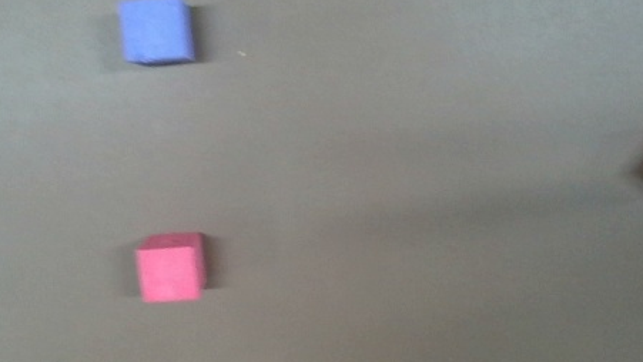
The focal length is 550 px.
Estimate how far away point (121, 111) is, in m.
0.61
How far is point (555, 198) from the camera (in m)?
0.63
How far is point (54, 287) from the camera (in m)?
0.65
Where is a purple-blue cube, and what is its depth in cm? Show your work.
Position in the image: (154, 23)
Endpoints: (121, 35), (190, 27)
Size in the image = √((190 − 121)² + (35 − 27)²) = 69 px
Actual size ≈ 6.8 cm
Depth = focal length × actual size / size in the image = 550 × 6.8 / 69 = 54.2 cm
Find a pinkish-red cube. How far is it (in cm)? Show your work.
Position in the image: (170, 258)
Endpoints: (167, 233), (174, 301)
Size in the image = √((174 − 167)² + (301 − 233)²) = 68 px
Actual size ≈ 7.6 cm
Depth = focal length × actual size / size in the image = 550 × 7.6 / 68 = 61.5 cm
